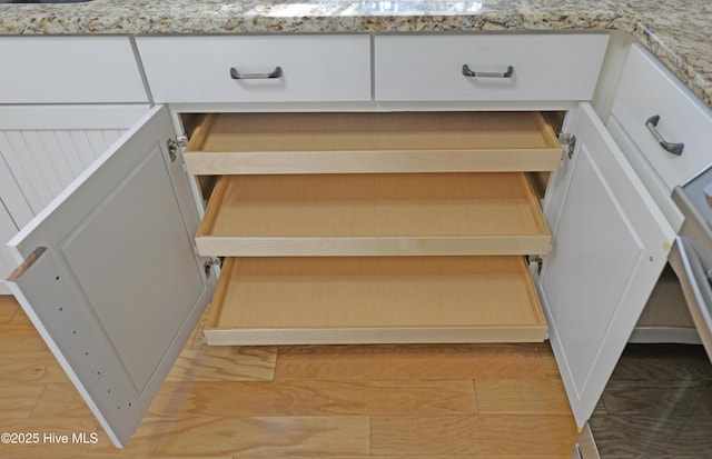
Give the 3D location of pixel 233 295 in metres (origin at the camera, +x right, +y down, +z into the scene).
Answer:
(-0.33, 0.18, 1.40)

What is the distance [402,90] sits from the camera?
3.63 ft

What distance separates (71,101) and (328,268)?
748 millimetres

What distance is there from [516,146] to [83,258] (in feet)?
3.02

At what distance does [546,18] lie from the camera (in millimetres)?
996

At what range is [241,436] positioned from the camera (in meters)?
1.29

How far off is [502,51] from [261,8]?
1.61ft

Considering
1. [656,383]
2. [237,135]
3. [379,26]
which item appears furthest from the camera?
[237,135]

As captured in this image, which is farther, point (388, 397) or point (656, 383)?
point (388, 397)

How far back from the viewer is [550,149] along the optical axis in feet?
3.69

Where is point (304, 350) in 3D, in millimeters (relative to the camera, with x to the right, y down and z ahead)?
(-148, 346, 1489)

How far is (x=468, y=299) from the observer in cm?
138

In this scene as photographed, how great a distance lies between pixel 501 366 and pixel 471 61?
0.82 metres

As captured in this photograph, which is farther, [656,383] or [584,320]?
[584,320]

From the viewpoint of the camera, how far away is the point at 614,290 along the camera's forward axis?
95cm

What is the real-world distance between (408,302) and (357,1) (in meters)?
0.74

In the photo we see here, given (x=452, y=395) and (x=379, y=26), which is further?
(x=452, y=395)

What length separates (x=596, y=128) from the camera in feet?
3.38

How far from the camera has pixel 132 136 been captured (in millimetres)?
1021

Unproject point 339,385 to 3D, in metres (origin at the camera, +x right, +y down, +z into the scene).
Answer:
(-0.04, 0.42, 1.40)

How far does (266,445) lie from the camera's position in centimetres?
128

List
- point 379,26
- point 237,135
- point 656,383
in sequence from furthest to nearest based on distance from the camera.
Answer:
point 237,135
point 379,26
point 656,383

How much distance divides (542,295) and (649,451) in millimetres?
565
